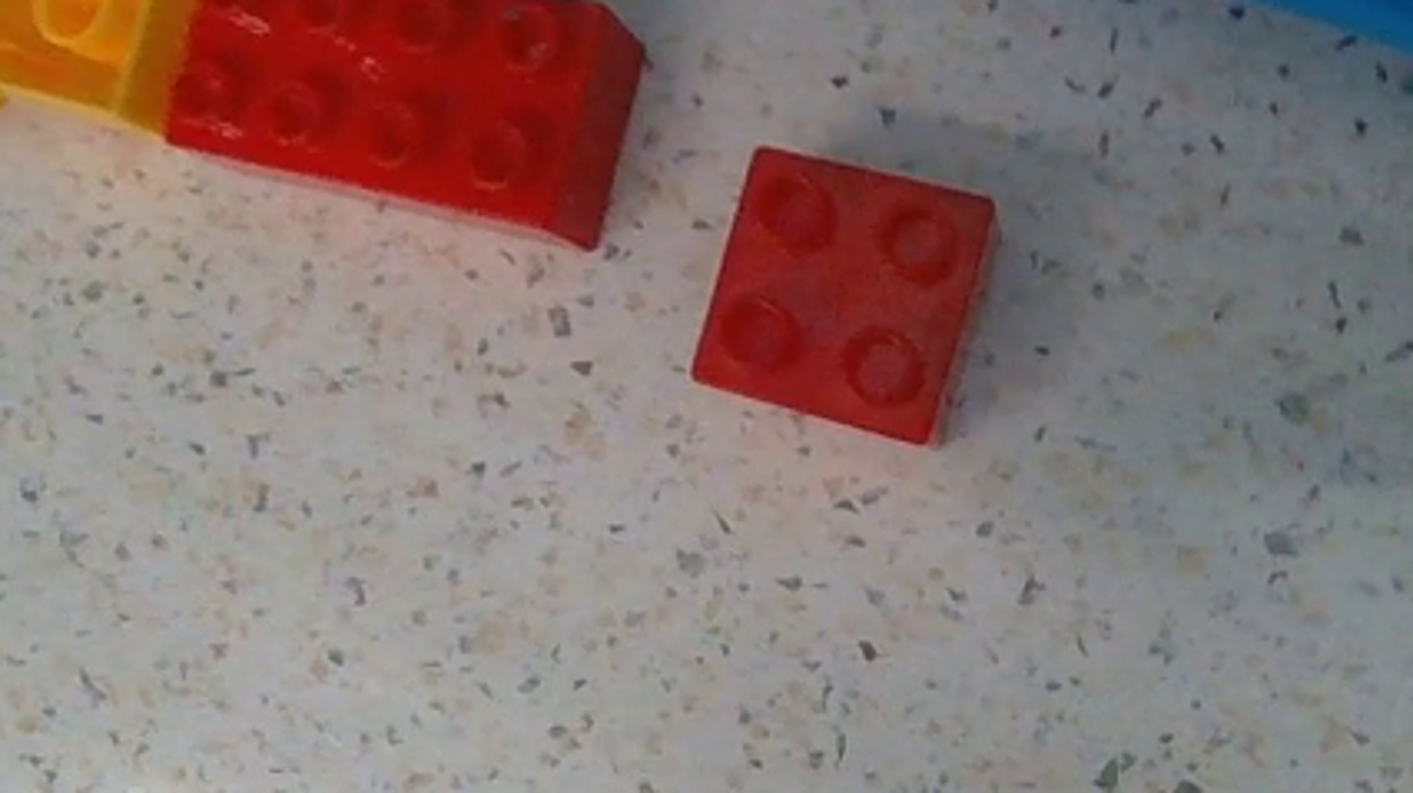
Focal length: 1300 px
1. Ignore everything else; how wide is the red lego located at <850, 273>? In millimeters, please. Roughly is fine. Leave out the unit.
32
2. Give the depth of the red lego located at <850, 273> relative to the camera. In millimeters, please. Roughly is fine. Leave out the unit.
162
